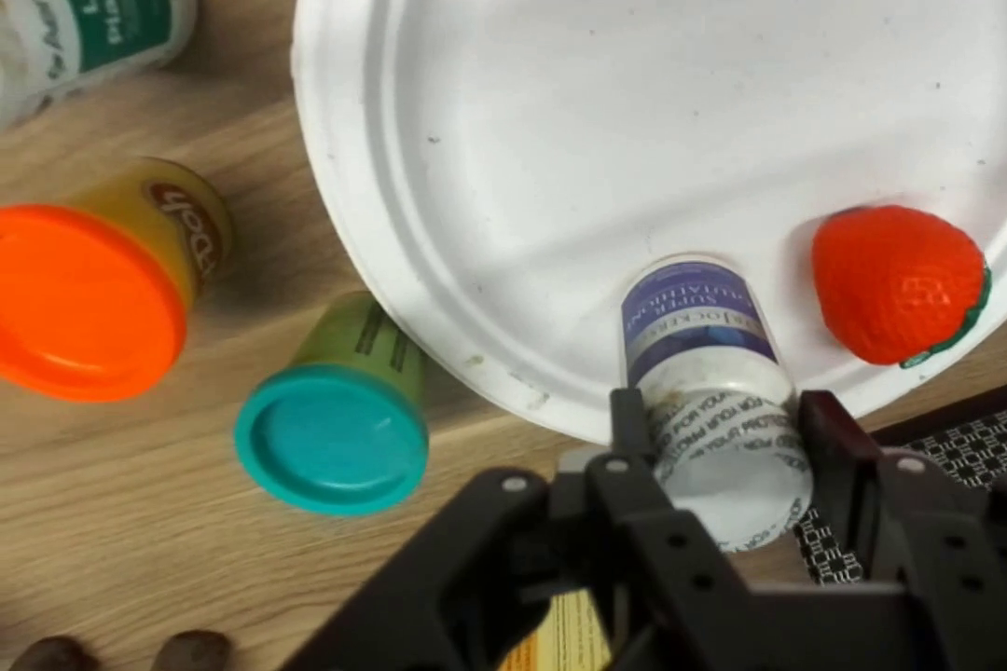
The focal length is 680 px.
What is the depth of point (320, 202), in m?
0.204
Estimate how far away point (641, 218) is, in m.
0.209
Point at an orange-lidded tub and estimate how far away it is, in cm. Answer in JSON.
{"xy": [114, 253], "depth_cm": 15.3}
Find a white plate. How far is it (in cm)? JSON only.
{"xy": [557, 141], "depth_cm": 19.5}
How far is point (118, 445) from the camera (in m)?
0.254
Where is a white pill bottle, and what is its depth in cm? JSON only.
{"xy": [76, 43], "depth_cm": 13.0}
